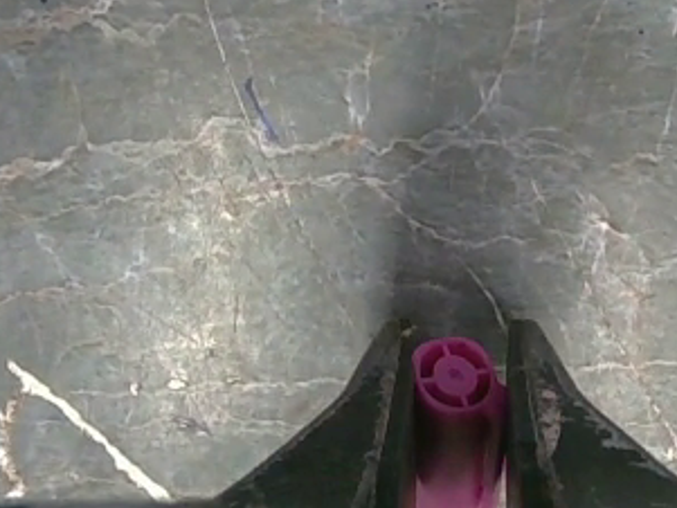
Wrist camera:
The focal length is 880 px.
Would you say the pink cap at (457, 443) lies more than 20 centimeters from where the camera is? No
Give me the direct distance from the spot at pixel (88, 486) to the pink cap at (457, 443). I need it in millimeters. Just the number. 71
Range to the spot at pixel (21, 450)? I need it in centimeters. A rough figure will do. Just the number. 16
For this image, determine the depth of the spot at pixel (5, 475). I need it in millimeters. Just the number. 164
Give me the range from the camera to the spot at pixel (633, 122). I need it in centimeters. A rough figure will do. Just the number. 14
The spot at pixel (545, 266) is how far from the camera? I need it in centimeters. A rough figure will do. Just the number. 15
